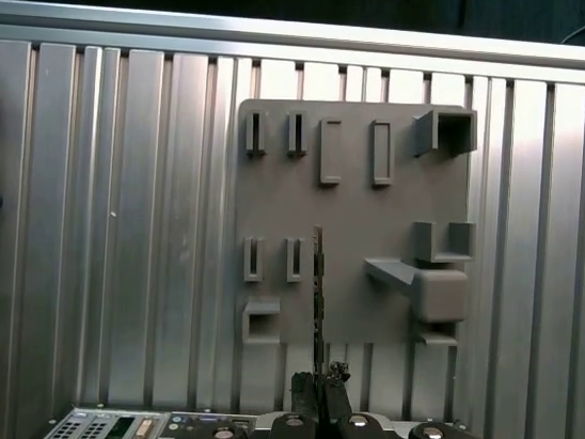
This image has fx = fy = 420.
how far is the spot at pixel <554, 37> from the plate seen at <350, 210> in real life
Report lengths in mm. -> Close to 1258 millimetres.
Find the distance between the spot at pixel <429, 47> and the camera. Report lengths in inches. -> It's 15.2 inches away.
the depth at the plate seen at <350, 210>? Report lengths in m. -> The camera is 0.379 metres from the plate seen at <350, 210>.
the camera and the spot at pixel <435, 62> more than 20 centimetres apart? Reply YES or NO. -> YES
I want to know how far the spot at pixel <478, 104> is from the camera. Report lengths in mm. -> It's 390 millimetres away.
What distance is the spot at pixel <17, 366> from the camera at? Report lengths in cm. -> That's 37.1 centimetres.
